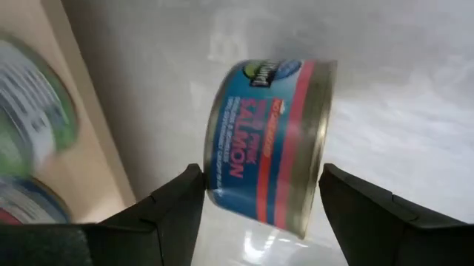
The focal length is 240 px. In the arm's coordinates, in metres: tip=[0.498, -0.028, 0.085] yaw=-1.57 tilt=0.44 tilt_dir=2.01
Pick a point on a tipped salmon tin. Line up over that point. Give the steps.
Tipped salmon tin: at (271, 144)
Where the gripper would land: (261, 177)
Error right in the picture ≈ 0.006 m
Error up in the picture ≈ 0.025 m
Picture right, in the arm's axes = (cos(yaw), sin(yaw)) = (cos(-1.57), sin(-1.57)) = (0.001, -1.000)
Picture up, in the arm's axes = (-sin(yaw), cos(yaw)) = (1.000, 0.001)
Move = error right · picture right + error up · picture up = 0.006 · (0.001, -1.000) + 0.025 · (1.000, 0.001) = (0.025, -0.006) m
New position = tip + move = (0.498, -0.028) + (0.025, -0.006) = (0.523, -0.034) m
Distance to move = √(0.025² + (-0.006)²) = 0.026 m
Lined up before moving (within 0.02 m)? 0.026 ≥ 0.02, so no
